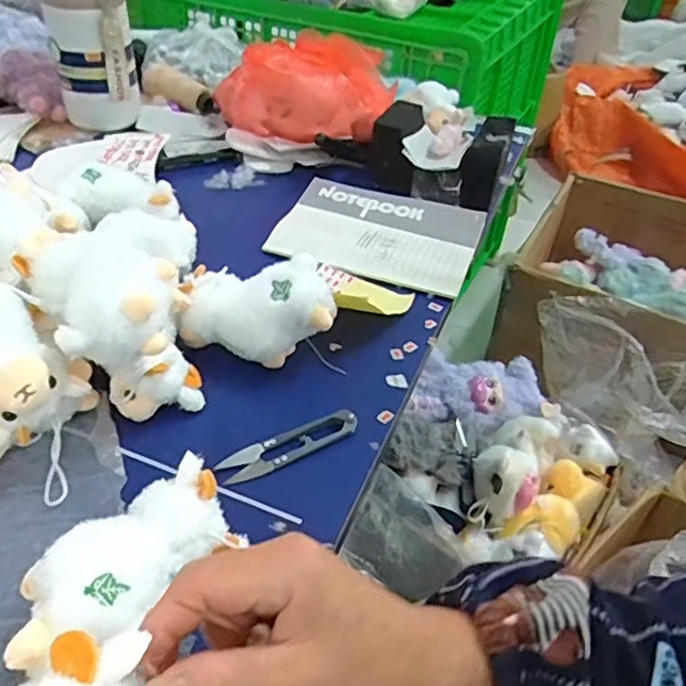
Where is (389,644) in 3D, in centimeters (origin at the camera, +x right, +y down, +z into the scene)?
(1.8, 11.9, 24.5)

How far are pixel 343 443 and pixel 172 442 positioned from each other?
120 mm

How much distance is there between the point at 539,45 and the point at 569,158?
87.1 cm

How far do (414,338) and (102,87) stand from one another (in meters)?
0.512

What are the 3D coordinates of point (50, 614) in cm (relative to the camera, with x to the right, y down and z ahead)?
(-13.0, 12.0, 27.6)

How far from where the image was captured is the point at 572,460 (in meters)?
0.796

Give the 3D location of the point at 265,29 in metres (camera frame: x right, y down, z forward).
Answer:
(-0.124, -0.505, 1.002)

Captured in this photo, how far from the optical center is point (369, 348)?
1.710ft

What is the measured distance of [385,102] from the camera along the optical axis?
768mm

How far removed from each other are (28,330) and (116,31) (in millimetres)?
486

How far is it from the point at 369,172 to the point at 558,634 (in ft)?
2.010

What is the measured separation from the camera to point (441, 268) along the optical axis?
0.618 metres

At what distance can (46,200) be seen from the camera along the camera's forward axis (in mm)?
562

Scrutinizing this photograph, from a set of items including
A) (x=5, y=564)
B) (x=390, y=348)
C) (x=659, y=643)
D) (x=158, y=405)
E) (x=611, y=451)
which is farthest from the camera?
(x=611, y=451)

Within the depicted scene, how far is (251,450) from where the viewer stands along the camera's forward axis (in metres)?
0.431

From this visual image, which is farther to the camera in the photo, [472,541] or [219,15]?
[219,15]

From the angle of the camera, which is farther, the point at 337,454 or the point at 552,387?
the point at 552,387

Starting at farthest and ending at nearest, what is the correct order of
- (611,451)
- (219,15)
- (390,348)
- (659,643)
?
(219,15) → (611,451) → (390,348) → (659,643)

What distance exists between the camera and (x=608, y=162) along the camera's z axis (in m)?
1.986

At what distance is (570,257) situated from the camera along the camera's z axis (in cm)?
141.3

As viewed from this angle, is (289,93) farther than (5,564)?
Yes

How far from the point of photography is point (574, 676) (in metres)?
0.256

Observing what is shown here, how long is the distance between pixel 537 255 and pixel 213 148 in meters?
0.864
